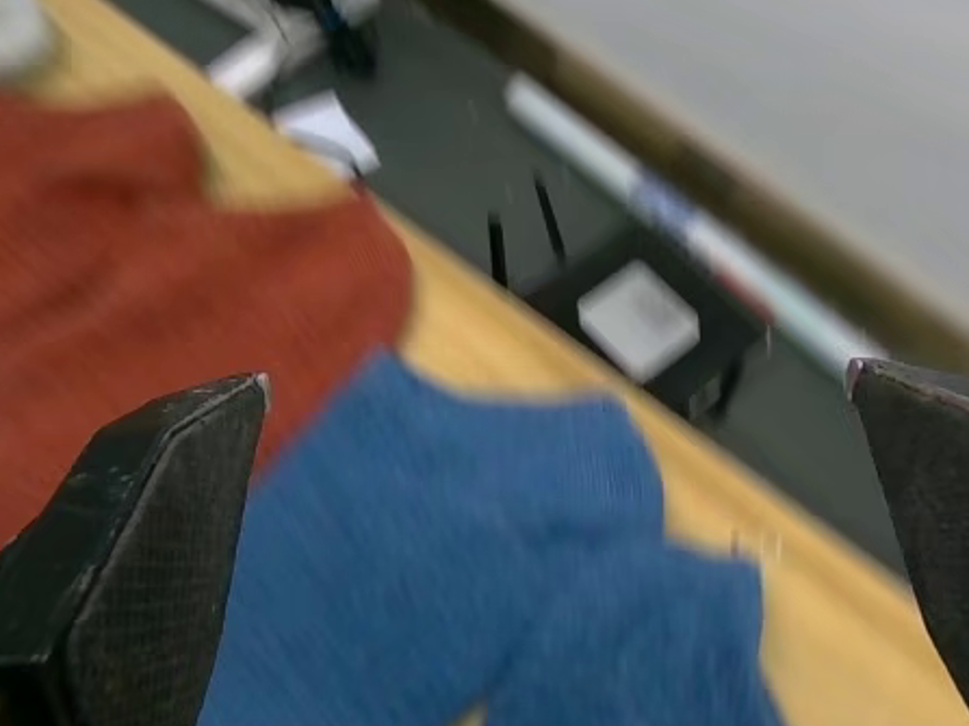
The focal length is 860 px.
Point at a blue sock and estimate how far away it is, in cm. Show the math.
Position in the image: (417, 525)
Edges: (265, 481), (474, 701)
Size in pixels = √((474 − 265)² + (701 − 481)²) = 303 px
Physical size ≈ 7.3 cm
Distance from the camera = focal length × physical size / size in pixels = 860 × 7.3 / 303 = 20.7 cm
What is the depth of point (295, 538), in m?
0.21
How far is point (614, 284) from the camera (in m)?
0.95
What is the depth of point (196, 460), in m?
0.08
